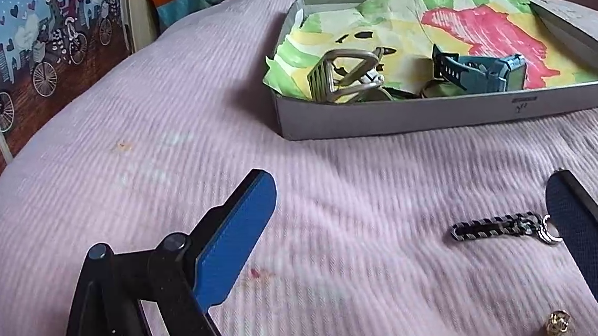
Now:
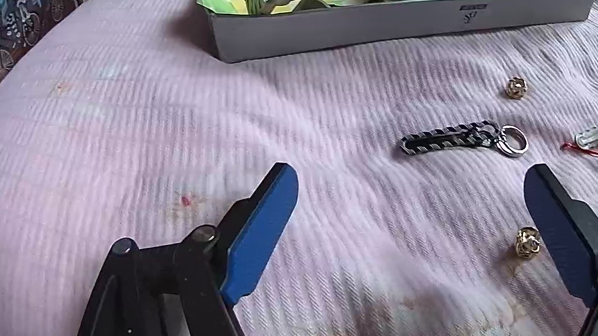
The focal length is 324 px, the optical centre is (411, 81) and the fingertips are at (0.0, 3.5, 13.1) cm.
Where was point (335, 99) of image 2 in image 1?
[392, 185]
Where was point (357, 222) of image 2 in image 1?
[409, 301]
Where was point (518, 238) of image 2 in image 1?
[549, 320]
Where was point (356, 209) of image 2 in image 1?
[409, 290]
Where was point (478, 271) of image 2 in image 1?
out of view
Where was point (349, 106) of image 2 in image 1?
[405, 192]
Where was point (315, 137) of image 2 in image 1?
[373, 221]
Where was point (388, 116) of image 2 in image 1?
[441, 203]
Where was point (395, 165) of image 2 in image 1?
[445, 250]
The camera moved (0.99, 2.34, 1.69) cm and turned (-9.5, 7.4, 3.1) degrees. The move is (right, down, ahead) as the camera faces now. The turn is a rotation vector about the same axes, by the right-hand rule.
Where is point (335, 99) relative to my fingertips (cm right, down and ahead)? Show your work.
Same point in image 1: (392, 185)
Lens distortion: too large to triangulate
Estimated depth ≈ 19.1 cm
Right of the camera = (x − centre x) × depth ÷ focal length = (335 − 411) × 19.1 ÷ 324 = -4.5 cm
Down from the camera = (y − centre y) × depth ÷ focal length = (99 − 81) × 19.1 ÷ 324 = 1.1 cm
From the fingertips = (right, down, depth) − fingertips = (-4.5, 1.1, 19.1) − (0.0, 3.5, 13.1) = (-4.5, -2.4, 6.0) cm
Would the fingertips close on that exact spot? no
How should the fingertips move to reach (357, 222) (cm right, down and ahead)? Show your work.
Same point in image 1: (409, 301)
Lens distortion: too large to triangulate
Estimated depth ≈ 12.6 cm
Right of the camera ≈ -2.3 cm
Down from the camera ≈ 6.0 cm
From the fingertips = (right, down, depth) − fingertips = (-2.3, 6.0, 12.6) − (0.0, 3.5, 13.1) = (-2.3, 2.5, -0.5) cm
Would the fingertips close on that exact spot? no
